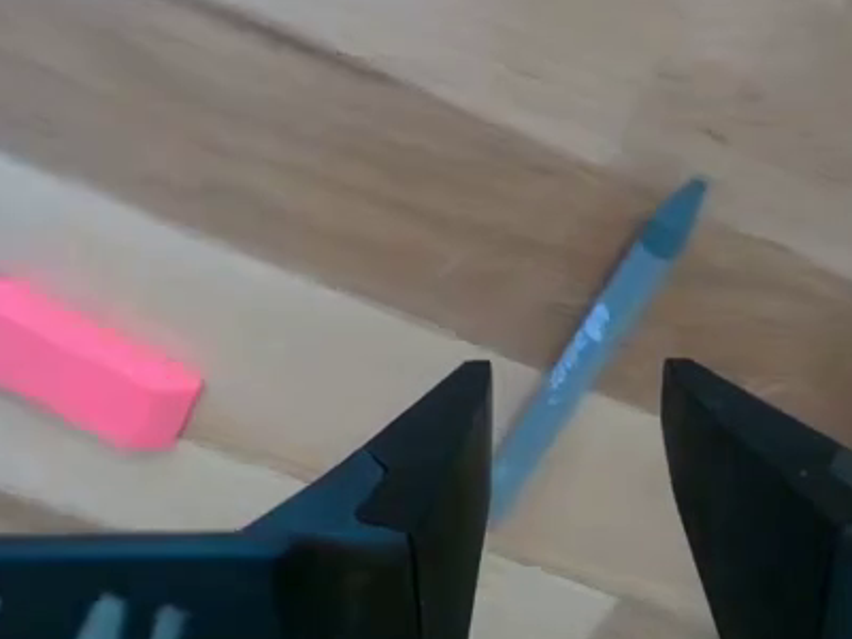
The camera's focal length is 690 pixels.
### left or right for the pink eraser at (67, 358)
I'd say left.

### How much approach distance remains between the fingertips and the pink eraser at (67, 358)?
Roughly 1.2 in ahead of the tips.

### With 2 in more along my pointing direction, would I still be short of the grey crayon at (597, 337)? Yes or no?
No.

